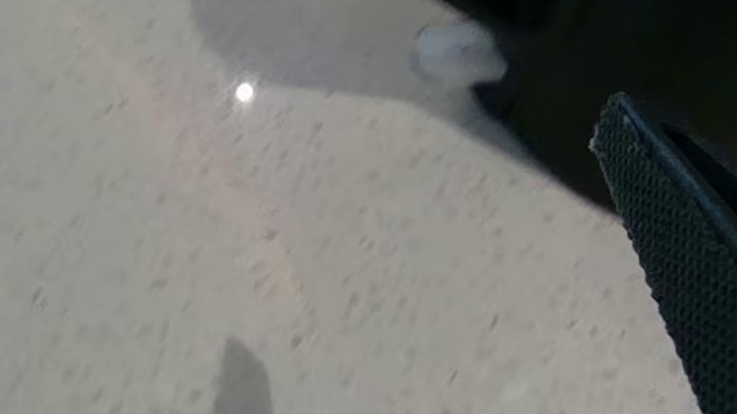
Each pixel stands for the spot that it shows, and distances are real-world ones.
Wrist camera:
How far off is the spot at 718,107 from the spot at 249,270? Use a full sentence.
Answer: Between the spot at 249,270 and the spot at 718,107, the distance is 13.9 cm.
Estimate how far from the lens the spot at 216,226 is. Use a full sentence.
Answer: The spot at 216,226 lies at roughly 25.5 cm from the camera.
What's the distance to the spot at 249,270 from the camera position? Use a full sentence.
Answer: The estimated depth of the spot at 249,270 from the camera is 24.9 cm.
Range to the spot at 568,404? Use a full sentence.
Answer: Looking through the camera, the spot at 568,404 is about 24.8 cm away.
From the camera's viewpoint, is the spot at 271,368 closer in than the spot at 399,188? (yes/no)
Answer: Yes.
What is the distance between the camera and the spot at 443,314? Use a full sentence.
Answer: Relative to the camera, the spot at 443,314 sits at a depth of 25.5 cm.
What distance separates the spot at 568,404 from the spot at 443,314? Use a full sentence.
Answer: The spot at 568,404 and the spot at 443,314 sit about 4.1 cm from each other.
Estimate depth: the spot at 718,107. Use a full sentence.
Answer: The spot at 718,107 has a depth from the camera of 24.7 cm.
